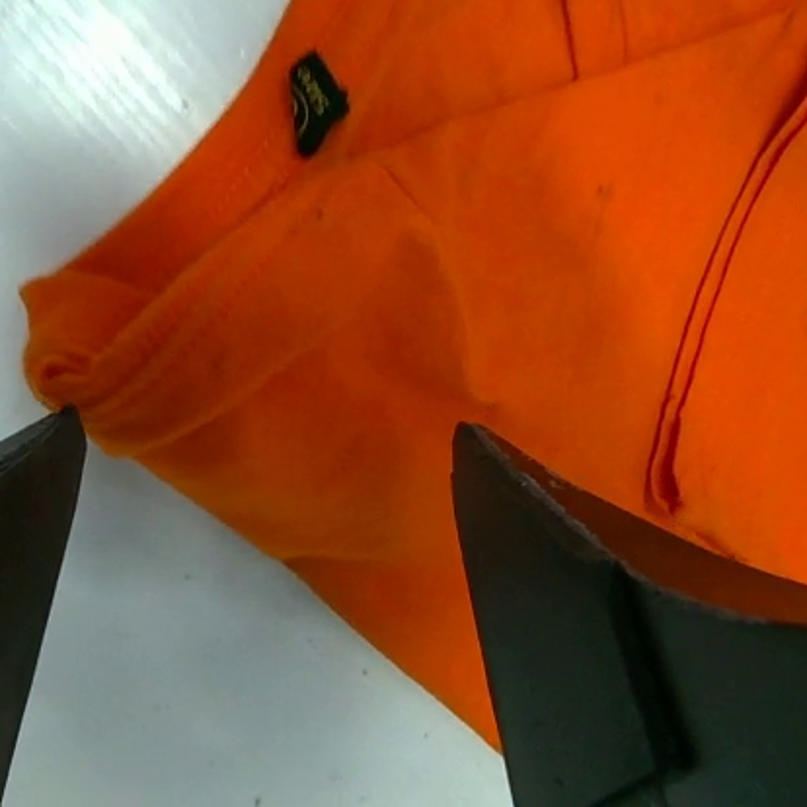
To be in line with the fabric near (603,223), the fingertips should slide 9.0 cm right.
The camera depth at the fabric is 21.0 cm.
